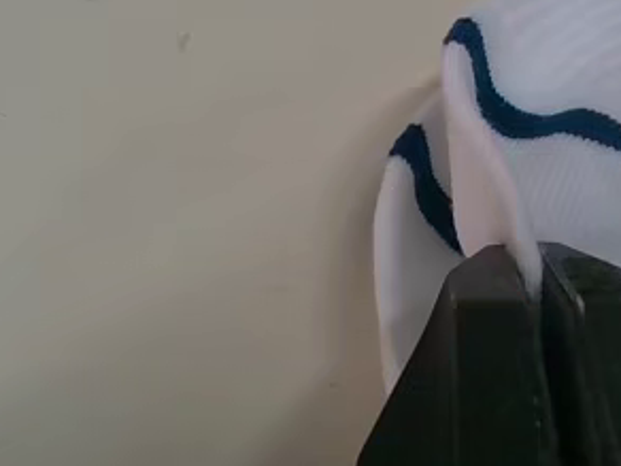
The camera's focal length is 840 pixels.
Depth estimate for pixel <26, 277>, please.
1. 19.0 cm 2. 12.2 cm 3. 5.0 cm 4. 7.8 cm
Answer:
2
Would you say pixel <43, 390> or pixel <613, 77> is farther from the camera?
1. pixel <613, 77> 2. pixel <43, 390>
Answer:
1
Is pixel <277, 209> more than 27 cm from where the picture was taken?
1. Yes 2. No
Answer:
2
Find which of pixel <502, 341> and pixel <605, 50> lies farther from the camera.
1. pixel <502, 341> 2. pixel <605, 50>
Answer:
2
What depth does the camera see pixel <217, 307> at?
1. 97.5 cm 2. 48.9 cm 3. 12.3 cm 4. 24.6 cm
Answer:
3
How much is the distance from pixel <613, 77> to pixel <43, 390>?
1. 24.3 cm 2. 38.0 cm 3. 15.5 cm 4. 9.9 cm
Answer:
4
